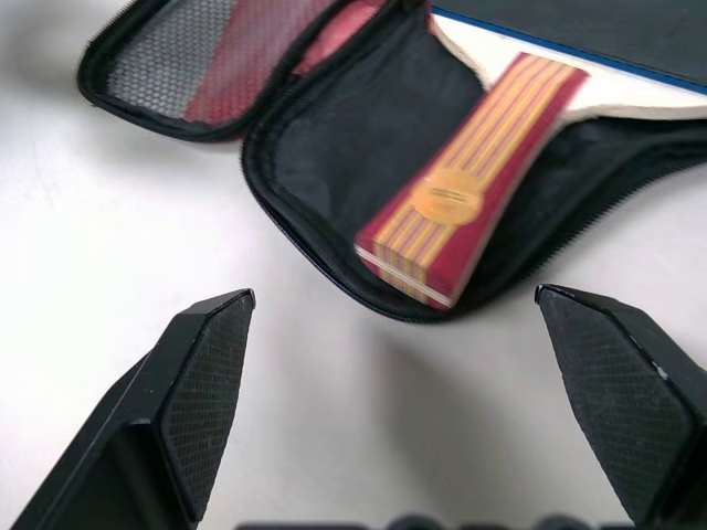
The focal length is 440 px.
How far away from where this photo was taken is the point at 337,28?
18.7cm

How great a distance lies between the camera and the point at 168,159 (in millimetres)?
185

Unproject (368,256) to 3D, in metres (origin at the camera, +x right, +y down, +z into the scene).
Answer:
(0.006, -0.002, 0.134)

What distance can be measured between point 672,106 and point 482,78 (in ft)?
0.206

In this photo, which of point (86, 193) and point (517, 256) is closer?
point (517, 256)

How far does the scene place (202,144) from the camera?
0.186m

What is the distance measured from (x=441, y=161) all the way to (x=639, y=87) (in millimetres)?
76

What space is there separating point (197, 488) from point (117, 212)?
0.143 meters

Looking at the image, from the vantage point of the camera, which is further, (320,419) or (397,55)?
(397,55)

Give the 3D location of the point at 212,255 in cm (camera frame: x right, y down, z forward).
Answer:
(-5.0, -0.3, 16.2)

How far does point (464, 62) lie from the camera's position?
0.173 m

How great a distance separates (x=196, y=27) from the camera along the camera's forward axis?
0.208m

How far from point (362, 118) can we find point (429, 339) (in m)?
0.090

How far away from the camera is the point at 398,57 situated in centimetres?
18.1

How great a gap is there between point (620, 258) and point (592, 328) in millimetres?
67

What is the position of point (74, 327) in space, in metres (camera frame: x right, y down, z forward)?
(-0.102, 0.023, 0.160)

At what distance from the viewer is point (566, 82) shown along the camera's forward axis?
13.8 centimetres

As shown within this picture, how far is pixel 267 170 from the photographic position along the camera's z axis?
0.168 m

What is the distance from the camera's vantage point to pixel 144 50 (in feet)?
0.683

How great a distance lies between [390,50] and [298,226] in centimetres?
9.0

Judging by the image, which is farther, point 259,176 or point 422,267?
point 259,176
